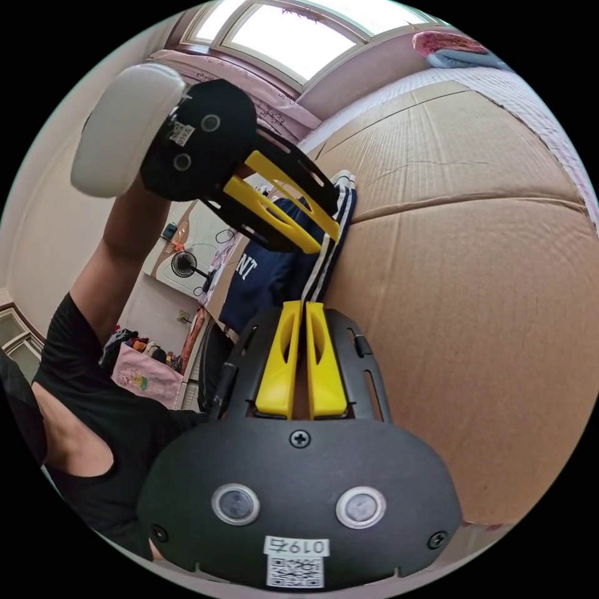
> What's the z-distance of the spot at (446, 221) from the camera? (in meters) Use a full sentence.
The z-distance from the camera to the spot at (446, 221) is 0.343 meters.
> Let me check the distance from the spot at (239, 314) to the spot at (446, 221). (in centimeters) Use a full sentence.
distance from the spot at (239, 314) to the spot at (446, 221) is roughly 101.6 centimeters
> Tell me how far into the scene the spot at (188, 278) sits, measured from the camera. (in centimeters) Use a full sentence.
Seen from the camera, the spot at (188, 278) lies at a depth of 403.5 centimeters.
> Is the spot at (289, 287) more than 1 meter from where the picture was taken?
no
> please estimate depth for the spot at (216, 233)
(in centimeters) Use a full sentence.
The z-distance from the camera to the spot at (216, 233) is 416.3 centimeters.
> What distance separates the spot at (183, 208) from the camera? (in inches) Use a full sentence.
The spot at (183, 208) has a depth from the camera of 147.8 inches.
